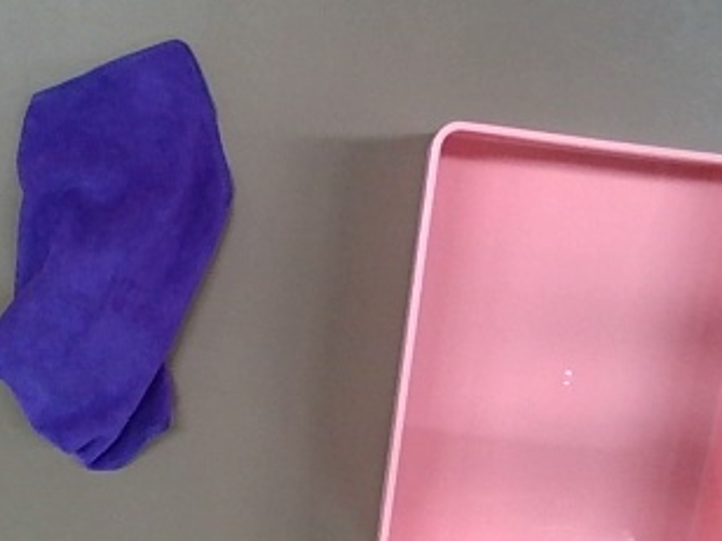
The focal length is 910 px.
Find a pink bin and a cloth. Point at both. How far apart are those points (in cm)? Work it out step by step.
Pink bin: pixel (624, 307), depth ≈ 59.8 cm
Cloth: pixel (125, 179), depth ≈ 56.8 cm
Difference in the image plane ≈ 33.2 cm
Depth difference = 59.8 - 56.8 = 3.0 cm
Distance = √(difference in the image plane² + depth difference²) = √(33.2² + 3.0²) = 33.3 cm
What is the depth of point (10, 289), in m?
0.590
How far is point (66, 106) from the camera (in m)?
0.564
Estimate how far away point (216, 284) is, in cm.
59.3
